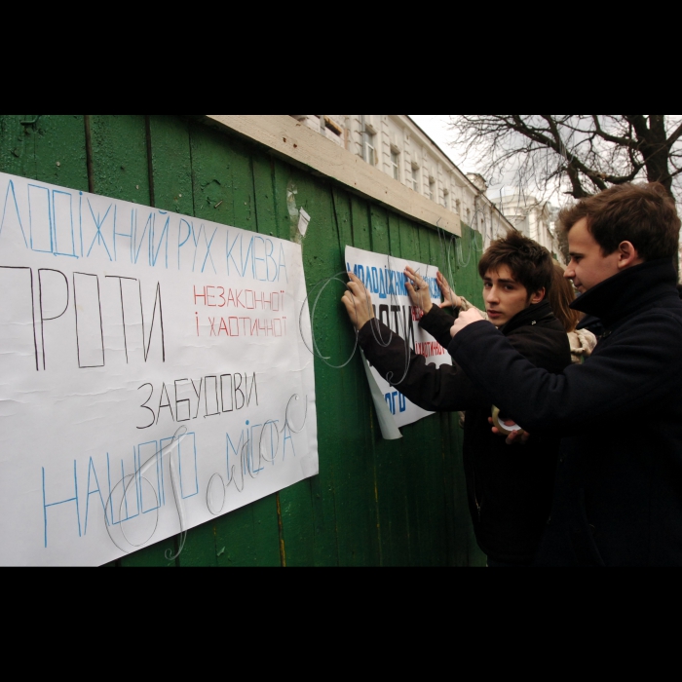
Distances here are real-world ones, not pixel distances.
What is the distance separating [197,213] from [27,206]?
0.44 metres

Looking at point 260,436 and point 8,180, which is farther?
point 260,436

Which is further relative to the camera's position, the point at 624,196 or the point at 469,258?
the point at 469,258

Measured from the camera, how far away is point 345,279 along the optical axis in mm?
1859

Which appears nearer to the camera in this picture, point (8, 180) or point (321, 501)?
point (8, 180)

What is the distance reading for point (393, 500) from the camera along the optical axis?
2.14 metres

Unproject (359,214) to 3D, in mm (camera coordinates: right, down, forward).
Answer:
(82, -572, 2029)

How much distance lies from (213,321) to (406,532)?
160cm

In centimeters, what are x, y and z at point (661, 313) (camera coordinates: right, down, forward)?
(82, -7, 115)

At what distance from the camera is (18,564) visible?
0.81 m

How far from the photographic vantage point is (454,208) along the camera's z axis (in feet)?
51.4

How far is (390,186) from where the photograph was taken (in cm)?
227

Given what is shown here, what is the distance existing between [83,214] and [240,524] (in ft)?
2.99

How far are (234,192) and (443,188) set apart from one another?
1594cm

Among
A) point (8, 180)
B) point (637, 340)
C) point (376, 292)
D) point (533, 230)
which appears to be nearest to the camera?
point (8, 180)

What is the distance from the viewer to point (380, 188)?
216cm

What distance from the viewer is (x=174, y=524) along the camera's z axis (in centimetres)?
109

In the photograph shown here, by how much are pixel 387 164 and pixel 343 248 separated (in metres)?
11.7

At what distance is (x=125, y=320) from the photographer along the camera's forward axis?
1.00 metres

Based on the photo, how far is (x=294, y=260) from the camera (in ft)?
5.10

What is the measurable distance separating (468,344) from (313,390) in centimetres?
57

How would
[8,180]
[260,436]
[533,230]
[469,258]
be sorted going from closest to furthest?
[8,180] < [260,436] < [469,258] < [533,230]

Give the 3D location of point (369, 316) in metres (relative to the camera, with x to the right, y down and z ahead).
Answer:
(0.12, -0.10, 1.81)
